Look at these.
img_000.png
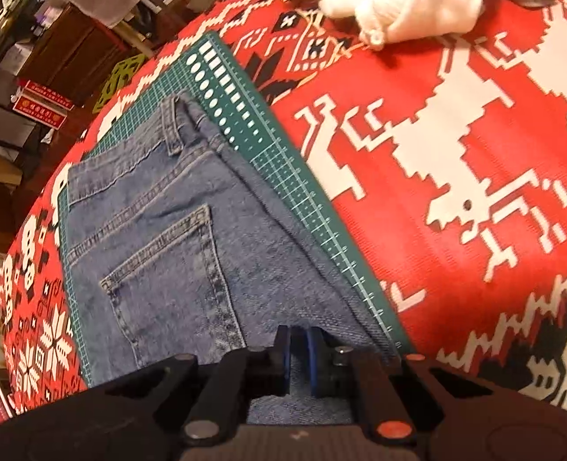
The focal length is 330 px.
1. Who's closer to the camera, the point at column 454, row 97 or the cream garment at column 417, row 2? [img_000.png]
cream garment at column 417, row 2
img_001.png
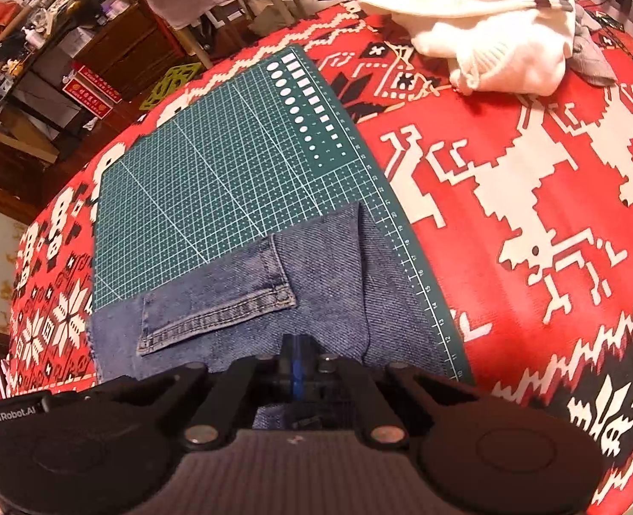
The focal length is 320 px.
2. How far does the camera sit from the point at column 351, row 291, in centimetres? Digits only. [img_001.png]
15.7
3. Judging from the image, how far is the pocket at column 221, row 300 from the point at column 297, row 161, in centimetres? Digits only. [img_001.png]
11.8
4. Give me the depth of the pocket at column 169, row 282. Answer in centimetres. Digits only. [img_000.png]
21.5
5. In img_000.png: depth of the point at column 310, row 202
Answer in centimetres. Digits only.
19.9
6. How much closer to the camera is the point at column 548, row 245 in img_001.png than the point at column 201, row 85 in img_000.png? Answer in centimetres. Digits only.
12.8
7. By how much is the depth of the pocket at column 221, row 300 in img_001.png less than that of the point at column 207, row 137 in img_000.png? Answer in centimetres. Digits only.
6.0
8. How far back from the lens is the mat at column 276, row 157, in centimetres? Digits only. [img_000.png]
21.9
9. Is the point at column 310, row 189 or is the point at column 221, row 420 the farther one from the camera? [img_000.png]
point at column 310, row 189
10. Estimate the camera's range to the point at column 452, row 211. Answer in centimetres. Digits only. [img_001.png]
17.9
